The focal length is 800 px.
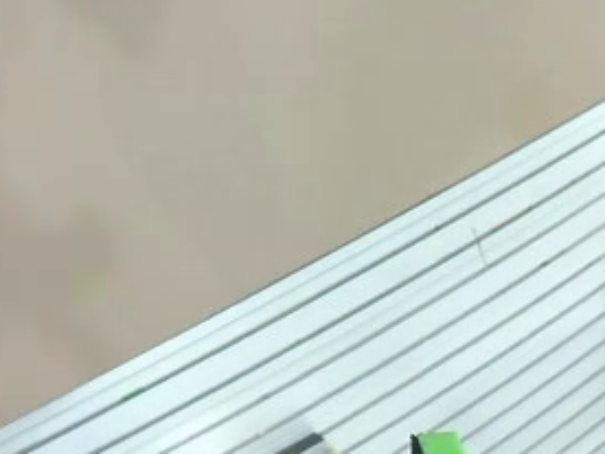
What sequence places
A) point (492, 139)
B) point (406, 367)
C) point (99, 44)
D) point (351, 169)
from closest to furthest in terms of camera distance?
point (99, 44), point (351, 169), point (492, 139), point (406, 367)

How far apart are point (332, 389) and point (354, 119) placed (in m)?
0.28

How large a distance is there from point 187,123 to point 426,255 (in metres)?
0.32

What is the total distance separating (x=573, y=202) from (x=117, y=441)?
497 mm

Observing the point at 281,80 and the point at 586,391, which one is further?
the point at 586,391

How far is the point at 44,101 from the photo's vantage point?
439 millimetres

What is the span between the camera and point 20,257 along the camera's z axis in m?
0.45

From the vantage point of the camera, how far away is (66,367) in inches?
18.29

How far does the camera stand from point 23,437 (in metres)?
0.60

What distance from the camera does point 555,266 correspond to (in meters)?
0.78

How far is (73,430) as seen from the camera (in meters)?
0.61

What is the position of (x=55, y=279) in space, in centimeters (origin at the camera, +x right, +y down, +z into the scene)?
(-14.6, 3.1, 45.5)

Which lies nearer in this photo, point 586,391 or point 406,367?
point 406,367

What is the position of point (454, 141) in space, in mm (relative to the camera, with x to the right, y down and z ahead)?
(108, -60, 550)

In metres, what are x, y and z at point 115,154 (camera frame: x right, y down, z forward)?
(-0.110, -0.043, 0.460)

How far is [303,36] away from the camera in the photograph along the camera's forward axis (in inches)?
19.55

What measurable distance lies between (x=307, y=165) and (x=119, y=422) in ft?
0.92

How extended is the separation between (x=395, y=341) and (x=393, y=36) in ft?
1.00

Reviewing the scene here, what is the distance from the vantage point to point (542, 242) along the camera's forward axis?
0.77m

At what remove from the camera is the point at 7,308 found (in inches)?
17.55

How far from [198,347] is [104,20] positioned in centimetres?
30.1

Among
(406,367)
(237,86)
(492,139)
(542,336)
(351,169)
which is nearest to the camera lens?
(237,86)

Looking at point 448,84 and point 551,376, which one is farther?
point 551,376
